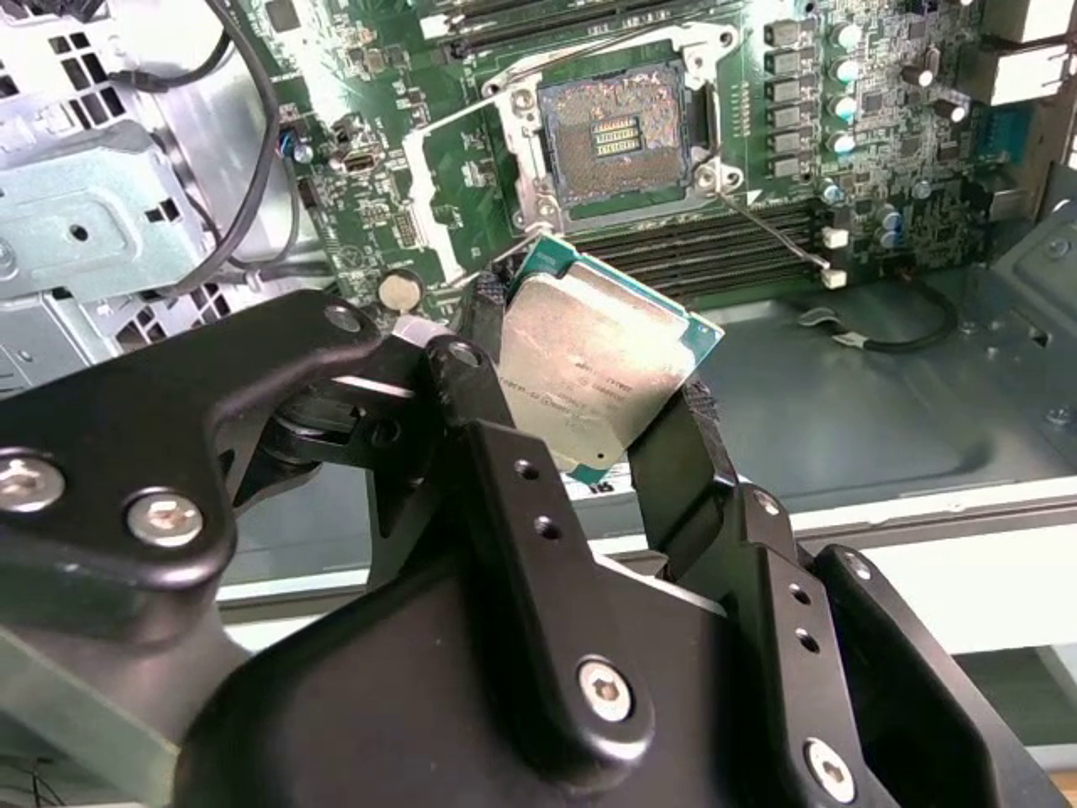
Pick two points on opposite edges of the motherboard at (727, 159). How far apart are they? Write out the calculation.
True size ≈ 30.8 cm
Edges: (291, 159), (1022, 159)
Apparent size = 1022 − 291 = 731 px
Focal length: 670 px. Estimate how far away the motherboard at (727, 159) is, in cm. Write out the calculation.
Distance = focal length × true size / apparent size = 670 × 30.8 / 731 = 28.2 cm
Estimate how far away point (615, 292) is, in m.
0.14
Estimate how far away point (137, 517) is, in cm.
6.3
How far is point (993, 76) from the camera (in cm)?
24.2
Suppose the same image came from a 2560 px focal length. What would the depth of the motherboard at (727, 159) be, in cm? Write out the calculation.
Distance = focal length × true size / apparent size = 2560 × 30.8 / 731 = 107.9 cm
